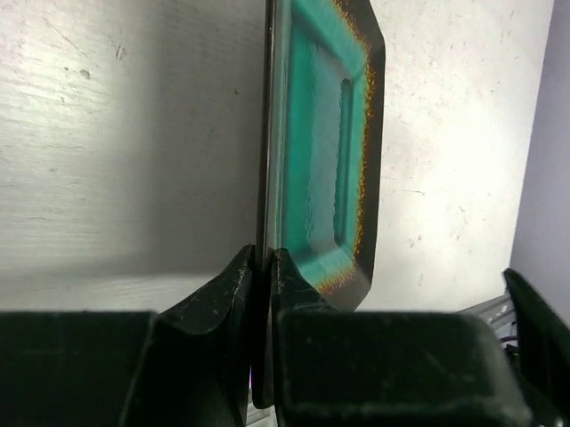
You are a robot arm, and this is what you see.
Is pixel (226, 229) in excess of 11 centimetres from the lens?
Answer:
Yes
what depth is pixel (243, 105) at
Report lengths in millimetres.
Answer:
214
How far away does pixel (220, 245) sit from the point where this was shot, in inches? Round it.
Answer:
9
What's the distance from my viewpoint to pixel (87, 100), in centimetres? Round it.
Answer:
16
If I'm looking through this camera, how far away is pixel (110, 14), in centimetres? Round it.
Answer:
16
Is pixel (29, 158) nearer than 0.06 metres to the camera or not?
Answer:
No
